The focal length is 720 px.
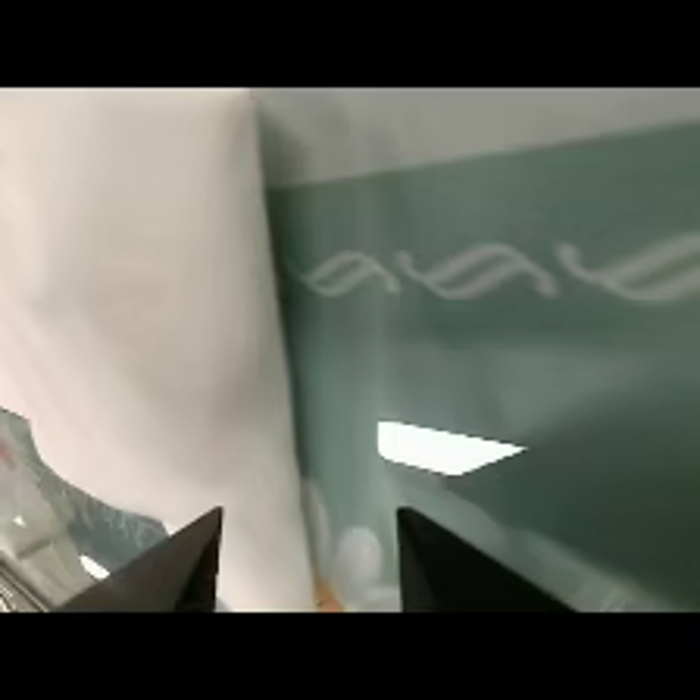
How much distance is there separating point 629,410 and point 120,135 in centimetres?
13.7

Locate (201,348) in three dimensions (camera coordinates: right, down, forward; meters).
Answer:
(-0.028, -0.011, 0.199)

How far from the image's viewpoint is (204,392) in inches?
8.11

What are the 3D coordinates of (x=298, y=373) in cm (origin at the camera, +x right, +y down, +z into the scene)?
(-0.2, -0.4, 20.3)

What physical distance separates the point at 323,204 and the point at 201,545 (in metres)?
0.084

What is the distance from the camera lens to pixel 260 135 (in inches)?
6.69

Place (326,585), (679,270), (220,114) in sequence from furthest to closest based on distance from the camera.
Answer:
(326,585)
(220,114)
(679,270)

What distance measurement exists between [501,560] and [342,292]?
76 millimetres

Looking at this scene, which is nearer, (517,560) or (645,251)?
(645,251)

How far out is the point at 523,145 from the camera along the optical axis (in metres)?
0.123

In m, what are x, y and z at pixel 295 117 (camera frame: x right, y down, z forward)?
(-0.002, -0.060, 0.159)

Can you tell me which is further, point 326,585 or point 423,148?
point 326,585

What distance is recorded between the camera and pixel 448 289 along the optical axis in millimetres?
149

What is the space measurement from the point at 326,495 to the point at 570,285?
11.4 centimetres

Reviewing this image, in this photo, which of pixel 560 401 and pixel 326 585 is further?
pixel 326 585

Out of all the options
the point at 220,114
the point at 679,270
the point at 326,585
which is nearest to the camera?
the point at 679,270

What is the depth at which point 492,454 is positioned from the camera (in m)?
0.161

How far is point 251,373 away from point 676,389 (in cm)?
11.1

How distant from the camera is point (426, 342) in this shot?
0.525ft

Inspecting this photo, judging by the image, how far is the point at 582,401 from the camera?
0.447 feet

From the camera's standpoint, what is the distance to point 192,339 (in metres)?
0.199

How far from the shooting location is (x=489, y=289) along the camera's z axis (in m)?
0.141

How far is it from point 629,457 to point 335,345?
0.077m
